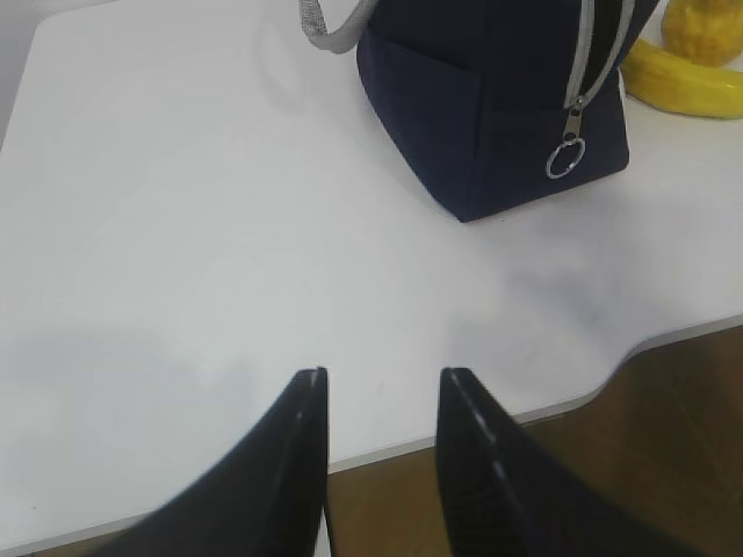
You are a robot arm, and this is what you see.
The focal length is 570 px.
Q: If columns are counted from the image's left edge, is the banana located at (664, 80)'s column number minus the grey webbing handle's negative or positive? Answer in JSON.
A: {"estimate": "positive"}
Q: If an object at the centre and the banana were listed from right to left, would the banana be listed before or after the centre object? Answer in JSON.
A: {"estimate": "before"}
